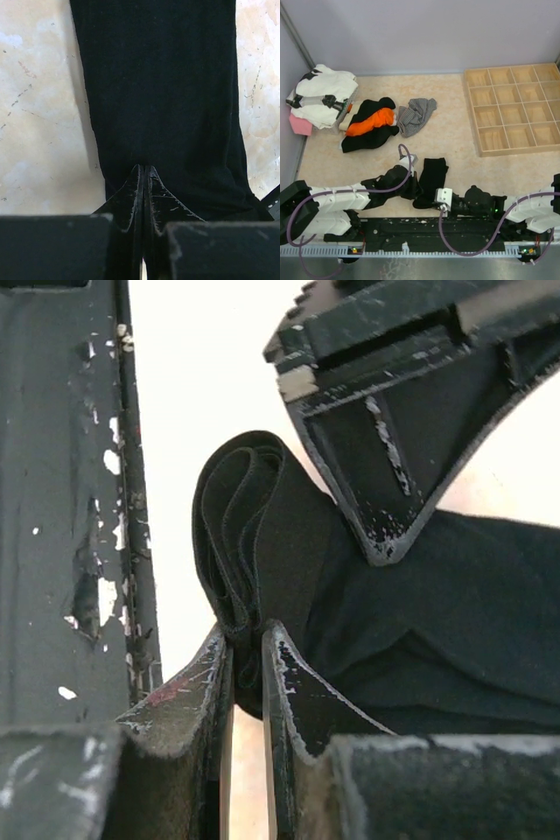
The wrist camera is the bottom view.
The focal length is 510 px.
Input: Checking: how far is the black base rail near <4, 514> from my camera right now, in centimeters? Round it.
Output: 19 cm
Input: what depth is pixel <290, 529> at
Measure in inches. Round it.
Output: 6 in
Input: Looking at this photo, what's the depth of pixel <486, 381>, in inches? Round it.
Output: 6 in
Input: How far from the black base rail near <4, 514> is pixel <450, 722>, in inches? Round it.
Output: 7 in
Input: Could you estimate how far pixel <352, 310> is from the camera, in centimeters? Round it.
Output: 12 cm
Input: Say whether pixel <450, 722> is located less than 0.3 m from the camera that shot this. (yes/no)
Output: yes
